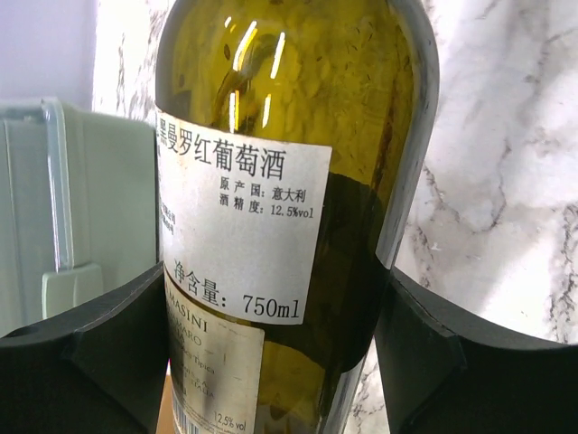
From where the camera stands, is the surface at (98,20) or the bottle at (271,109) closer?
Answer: the bottle at (271,109)
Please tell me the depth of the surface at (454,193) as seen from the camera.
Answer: 22.7 centimeters
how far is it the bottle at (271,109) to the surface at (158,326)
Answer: 8.3 centimeters
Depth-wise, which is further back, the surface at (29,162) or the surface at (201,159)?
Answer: the surface at (29,162)
